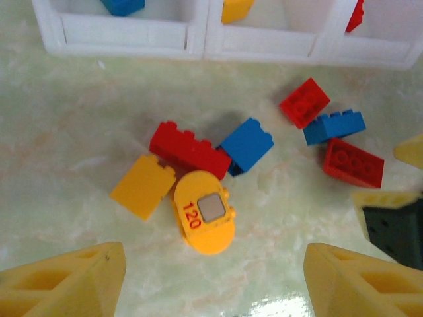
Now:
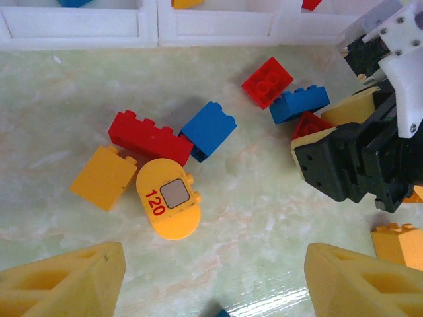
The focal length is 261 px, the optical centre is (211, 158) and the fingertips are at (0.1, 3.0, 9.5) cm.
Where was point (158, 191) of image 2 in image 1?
[195, 204]
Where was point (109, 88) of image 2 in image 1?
[149, 96]
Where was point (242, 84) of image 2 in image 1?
[281, 103]
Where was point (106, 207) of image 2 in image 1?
[144, 216]
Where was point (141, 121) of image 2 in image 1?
[181, 133]
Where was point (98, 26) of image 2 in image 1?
[148, 36]
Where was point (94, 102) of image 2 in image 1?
[134, 110]
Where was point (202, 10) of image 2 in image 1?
[248, 27]
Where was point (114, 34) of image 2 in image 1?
[162, 45]
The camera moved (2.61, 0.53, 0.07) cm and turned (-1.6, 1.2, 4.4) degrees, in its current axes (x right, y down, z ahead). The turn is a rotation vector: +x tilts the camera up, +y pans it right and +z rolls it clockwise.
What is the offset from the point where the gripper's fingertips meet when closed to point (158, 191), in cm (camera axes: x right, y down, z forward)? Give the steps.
Match in image 1: (195, 204)
Lens distortion: small
Without the rotation = (195, 204) rotated by (1.6, -1.2, -4.4) degrees = (193, 198)
Parallax in x = 193 - 158 = 35 px
Pixels from centre = 193 - 211 = -18 px
Depth = (focal length · move right - pixels from centre · move ahead) / parallax = (261 · 2.61 - (-18) · 0.07) / 35 = (681.21 - (-1.26)) / 35 = 682.47 / 35 = 19.5 cm
Right of the camera = (x - centre x) · depth / focal length = (158 - 211) · 19.5 / 261 = -4.0 cm
Down from the camera = (y - centre y) · depth / focal length = (191 - 158) · 19.5 / 261 = 2.5 cm
Offset = (right, down, depth) - fingertips = (-4.0, 2.5, 19.5) - (0.1, 3.0, 9.5) = (-4.1, -0.5, 10.0) cm
Between the fingers? no
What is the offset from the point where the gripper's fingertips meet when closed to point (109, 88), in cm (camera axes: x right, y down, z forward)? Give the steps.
Match in image 1: (149, 96)
Lens distortion: small
Without the rotation = (149, 96) rotated by (1.6, -1.2, -4.4) degrees = (138, 93)
Parallax in x = 138 - 109 = 29 px
Pixels from centre = 138 - 211 = -73 px
Depth = (focal length · move right - pixels from centre · move ahead) / parallax = (261 · 2.61 - (-73) · 0.07) / 29 = (681.21 - (-5.11)) / 29 = 686.32 / 29 = 23.7 cm
Right of the camera = (x - centre x) · depth / focal length = (109 - 211) · 23.7 / 261 = -9.3 cm
Down from the camera = (y - centre y) · depth / focal length = (88 - 158) · 23.7 / 261 = -6.4 cm
Offset = (right, down, depth) - fingertips = (-9.3, -6.4, 23.7) - (0.1, 3.0, 9.5) = (-9.4, -9.4, 14.2) cm
Between the fingers? no
